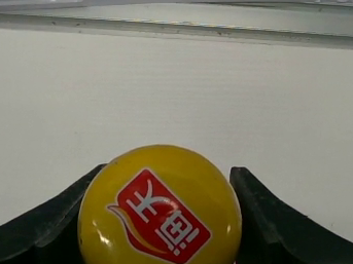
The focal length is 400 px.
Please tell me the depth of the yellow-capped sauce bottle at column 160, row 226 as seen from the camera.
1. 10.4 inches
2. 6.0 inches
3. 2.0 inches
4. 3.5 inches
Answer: 4
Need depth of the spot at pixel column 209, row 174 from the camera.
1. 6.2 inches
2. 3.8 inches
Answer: 2
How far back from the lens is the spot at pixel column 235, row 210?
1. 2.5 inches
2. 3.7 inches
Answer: 2
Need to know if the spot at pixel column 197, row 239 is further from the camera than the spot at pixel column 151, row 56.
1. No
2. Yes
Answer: 1
